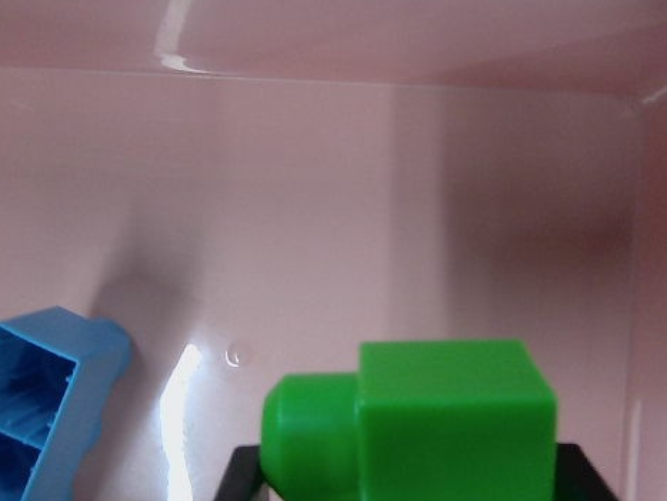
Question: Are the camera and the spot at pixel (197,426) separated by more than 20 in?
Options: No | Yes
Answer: No

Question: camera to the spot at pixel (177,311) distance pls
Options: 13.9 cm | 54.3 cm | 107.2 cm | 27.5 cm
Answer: 27.5 cm

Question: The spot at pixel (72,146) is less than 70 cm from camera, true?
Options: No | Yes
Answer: Yes

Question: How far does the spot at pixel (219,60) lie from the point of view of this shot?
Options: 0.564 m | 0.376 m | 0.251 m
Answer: 0.251 m

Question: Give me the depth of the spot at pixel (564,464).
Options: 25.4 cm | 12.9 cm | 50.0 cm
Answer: 12.9 cm

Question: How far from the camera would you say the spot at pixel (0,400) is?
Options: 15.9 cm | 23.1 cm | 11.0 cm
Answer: 23.1 cm

